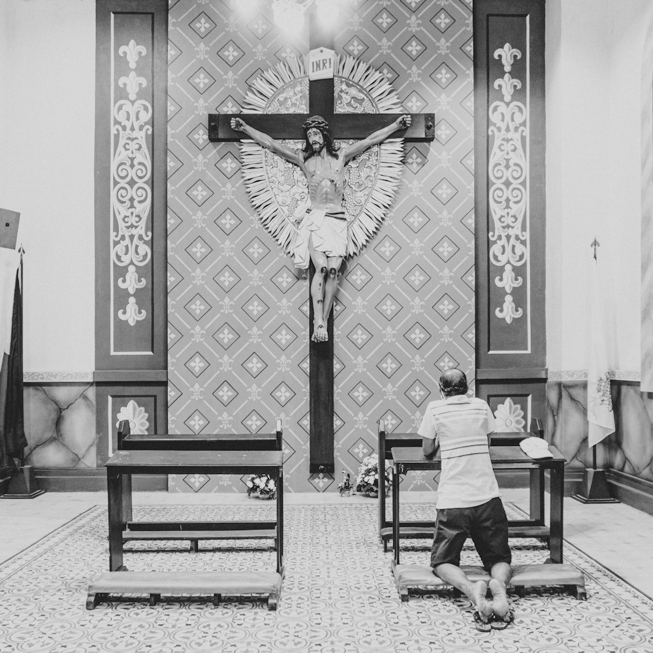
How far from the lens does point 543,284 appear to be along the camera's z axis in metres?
5.73

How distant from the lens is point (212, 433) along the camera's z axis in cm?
555

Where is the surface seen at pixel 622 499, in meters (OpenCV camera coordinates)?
(2.38, 1.39, 5.19)

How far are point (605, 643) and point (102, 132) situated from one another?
528 centimetres

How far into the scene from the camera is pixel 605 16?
5.61 meters

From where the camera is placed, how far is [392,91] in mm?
5691

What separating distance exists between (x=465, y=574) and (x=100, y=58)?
5.11 m

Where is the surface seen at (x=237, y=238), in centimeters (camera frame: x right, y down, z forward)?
(-78, -77, 564)

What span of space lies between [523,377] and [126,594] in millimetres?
3746

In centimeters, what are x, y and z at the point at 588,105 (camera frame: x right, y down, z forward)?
(226, -191, 558)

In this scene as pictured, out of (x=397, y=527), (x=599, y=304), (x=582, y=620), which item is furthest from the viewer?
(x=599, y=304)

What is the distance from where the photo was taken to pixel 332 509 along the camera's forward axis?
16.4ft

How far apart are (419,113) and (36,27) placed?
3.46 metres

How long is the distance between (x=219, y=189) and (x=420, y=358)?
2.30 metres

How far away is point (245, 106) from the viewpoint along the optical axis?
568 cm

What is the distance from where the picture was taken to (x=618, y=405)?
5.38m

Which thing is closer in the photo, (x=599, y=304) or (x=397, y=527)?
(x=397, y=527)

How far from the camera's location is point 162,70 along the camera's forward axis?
568 centimetres

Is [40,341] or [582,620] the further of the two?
[40,341]

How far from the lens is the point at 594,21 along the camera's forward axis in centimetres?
559

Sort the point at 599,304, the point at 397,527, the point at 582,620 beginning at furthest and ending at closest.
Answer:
1. the point at 599,304
2. the point at 397,527
3. the point at 582,620

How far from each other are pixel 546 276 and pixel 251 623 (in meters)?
4.06

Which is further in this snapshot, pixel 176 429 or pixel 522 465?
pixel 176 429
